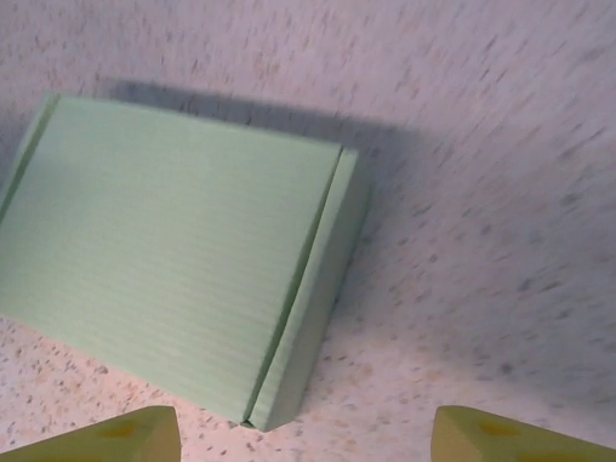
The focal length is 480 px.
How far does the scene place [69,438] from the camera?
74 millimetres

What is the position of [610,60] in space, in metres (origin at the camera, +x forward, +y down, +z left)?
(0.190, -0.067, -0.119)

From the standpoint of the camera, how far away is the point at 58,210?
0.644 feet

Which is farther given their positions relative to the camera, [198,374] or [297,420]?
[297,420]

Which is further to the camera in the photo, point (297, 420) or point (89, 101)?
point (89, 101)

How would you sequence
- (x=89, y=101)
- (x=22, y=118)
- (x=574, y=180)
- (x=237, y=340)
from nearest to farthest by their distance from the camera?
(x=237, y=340) → (x=574, y=180) → (x=89, y=101) → (x=22, y=118)

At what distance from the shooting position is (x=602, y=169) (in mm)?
180

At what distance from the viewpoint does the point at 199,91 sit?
0.806ft

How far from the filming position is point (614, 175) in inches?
7.01

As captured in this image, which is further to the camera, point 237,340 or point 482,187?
point 482,187

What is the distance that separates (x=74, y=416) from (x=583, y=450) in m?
0.217

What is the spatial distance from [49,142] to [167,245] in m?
0.085

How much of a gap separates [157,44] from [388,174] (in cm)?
15.3

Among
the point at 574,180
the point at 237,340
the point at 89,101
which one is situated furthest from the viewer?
the point at 89,101

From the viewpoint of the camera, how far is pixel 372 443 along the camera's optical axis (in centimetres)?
17.6

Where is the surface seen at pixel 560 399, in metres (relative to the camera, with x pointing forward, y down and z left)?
(0.163, 0.059, -0.088)

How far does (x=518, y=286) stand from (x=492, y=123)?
0.222ft

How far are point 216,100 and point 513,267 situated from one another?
15.9 centimetres

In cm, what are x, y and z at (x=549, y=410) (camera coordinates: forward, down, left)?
(16.3, 6.2, -8.4)

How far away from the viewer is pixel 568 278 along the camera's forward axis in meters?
0.173

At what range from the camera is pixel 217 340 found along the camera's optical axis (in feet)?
0.520

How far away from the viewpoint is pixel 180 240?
17.4 cm
